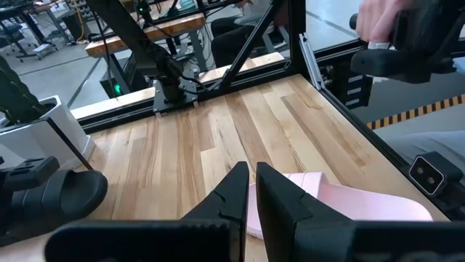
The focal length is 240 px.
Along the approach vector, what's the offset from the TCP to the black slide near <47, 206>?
Approx. 19.5 centimeters.

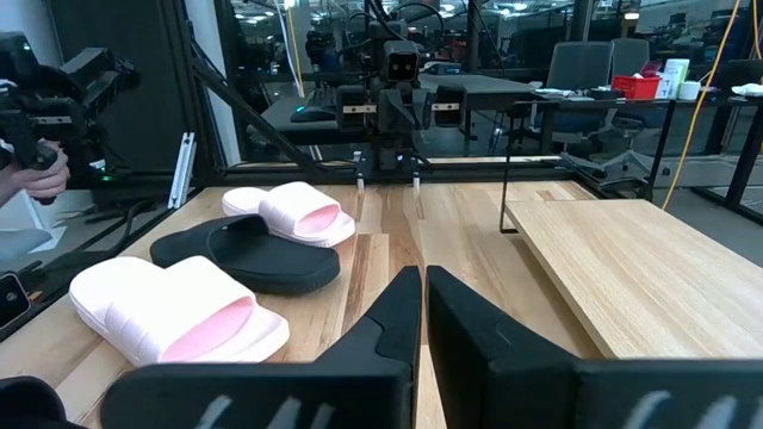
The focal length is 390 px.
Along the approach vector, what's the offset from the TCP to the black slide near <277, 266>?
Approx. 28.5 centimeters.

